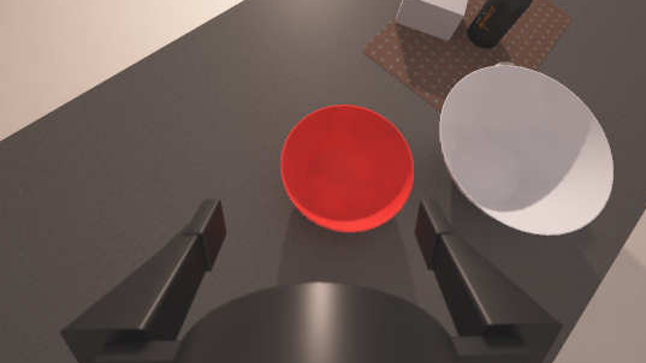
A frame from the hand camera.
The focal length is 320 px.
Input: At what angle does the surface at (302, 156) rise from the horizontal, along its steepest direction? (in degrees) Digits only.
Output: 51
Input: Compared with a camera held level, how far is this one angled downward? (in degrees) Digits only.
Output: 73
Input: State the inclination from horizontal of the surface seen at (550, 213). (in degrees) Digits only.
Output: 57
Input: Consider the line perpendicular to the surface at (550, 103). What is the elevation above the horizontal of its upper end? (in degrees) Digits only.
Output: 30
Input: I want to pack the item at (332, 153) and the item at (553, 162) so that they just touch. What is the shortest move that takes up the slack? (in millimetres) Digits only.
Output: 34
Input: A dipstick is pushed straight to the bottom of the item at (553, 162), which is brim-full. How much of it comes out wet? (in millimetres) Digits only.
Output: 87
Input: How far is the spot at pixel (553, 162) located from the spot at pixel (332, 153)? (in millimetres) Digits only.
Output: 298
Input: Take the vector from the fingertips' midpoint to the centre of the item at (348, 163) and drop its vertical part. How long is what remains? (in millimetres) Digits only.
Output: 108
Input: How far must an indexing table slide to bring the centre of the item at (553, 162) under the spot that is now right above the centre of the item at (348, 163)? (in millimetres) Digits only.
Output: 209
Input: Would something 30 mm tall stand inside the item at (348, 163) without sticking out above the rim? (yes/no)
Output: Yes
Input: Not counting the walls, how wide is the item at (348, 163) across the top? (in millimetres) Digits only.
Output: 151
